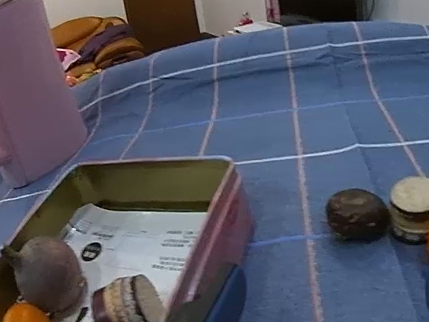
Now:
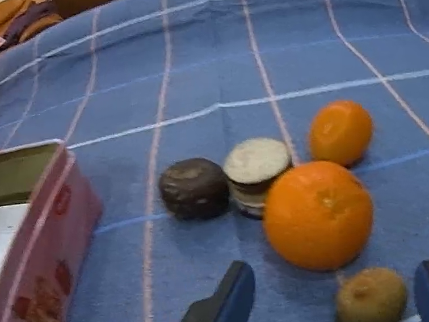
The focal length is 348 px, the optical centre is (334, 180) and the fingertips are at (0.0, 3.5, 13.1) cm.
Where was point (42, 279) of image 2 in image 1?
[213, 282]
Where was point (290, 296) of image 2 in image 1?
out of view
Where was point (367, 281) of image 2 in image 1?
out of view
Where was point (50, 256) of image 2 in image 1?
[221, 262]
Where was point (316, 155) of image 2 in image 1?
out of view
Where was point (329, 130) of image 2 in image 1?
out of view
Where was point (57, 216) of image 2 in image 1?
[228, 225]
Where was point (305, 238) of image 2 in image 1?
out of view
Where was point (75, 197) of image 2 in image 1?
[240, 211]
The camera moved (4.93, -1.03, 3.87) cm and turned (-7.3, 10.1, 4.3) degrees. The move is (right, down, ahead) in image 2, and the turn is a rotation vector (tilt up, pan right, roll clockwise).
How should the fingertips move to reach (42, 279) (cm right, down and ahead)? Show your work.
Match in image 1: (213, 282)
Lens distortion: too large to triangulate
Estimated depth ≈ 11.1 cm
Right of the camera ≈ -13.2 cm
Down from the camera ≈ 4.5 cm
Offset = (right, down, depth) - fingertips = (-13.2, 4.5, 11.1) - (0.0, 3.5, 13.1) = (-13.2, 1.0, -2.0) cm
Between the fingers? no
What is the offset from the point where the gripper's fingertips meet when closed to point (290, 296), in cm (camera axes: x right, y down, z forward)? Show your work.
Match in image 1: out of view, so can't triangulate
Estimated depth ≈ 14.0 cm
Right of the camera ≈ -1.9 cm
Down from the camera ≈ 4.9 cm
Offset = (right, down, depth) - fingertips = (-1.9, 4.9, 14.0) - (0.0, 3.5, 13.1) = (-1.9, 1.4, 0.9) cm
Between the fingers? maybe
